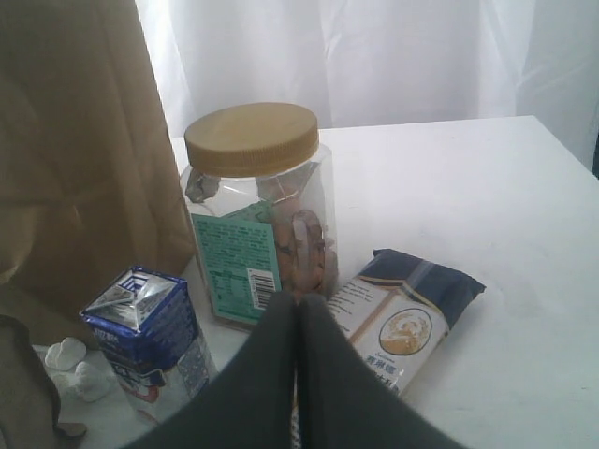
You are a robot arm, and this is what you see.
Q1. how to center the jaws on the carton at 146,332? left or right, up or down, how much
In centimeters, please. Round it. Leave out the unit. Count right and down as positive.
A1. (-8, +8)

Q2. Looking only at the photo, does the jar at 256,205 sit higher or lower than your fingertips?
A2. Higher

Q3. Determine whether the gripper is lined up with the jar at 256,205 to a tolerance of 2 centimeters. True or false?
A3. False

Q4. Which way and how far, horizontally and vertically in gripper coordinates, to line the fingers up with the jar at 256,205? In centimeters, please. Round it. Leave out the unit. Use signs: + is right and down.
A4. (-3, +4)

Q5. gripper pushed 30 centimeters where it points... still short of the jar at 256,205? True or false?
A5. False

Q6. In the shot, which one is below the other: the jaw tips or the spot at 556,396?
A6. The spot at 556,396

